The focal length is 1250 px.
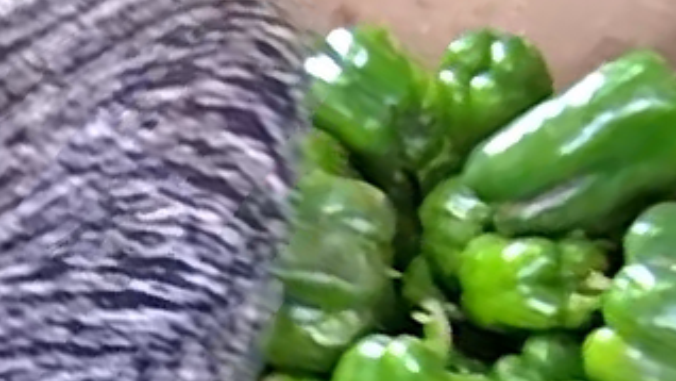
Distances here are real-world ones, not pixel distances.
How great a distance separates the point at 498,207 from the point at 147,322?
40.3 cm

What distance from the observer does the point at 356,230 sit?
2.370 ft

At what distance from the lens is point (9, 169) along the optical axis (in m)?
0.34

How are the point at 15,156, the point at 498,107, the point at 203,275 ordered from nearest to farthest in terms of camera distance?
the point at 15,156 → the point at 203,275 → the point at 498,107

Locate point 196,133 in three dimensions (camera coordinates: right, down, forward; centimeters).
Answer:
(-4.1, -1.7, 36.3)

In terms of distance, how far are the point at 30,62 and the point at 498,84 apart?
54.4cm

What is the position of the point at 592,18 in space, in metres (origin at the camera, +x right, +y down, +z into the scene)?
(0.245, -0.166, 1.241)

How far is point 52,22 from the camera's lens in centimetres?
35.4

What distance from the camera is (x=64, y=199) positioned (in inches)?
13.72

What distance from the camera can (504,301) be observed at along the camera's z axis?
2.324ft

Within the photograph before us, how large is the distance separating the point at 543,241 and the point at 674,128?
9.3 centimetres

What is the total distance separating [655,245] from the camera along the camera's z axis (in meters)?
0.66

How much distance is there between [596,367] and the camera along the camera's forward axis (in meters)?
0.67

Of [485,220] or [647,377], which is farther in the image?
[485,220]

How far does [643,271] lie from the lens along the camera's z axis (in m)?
0.66

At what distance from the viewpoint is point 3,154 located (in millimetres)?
342

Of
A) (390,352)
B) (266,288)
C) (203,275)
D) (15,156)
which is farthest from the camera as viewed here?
(390,352)

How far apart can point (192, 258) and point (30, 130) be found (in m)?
0.06

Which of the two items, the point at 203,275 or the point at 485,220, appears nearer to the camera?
the point at 203,275

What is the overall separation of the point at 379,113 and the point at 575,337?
0.695ft

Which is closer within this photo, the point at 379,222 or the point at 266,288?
the point at 266,288

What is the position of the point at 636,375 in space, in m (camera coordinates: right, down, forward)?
(0.154, 0.096, 0.661)

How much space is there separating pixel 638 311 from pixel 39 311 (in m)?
0.39
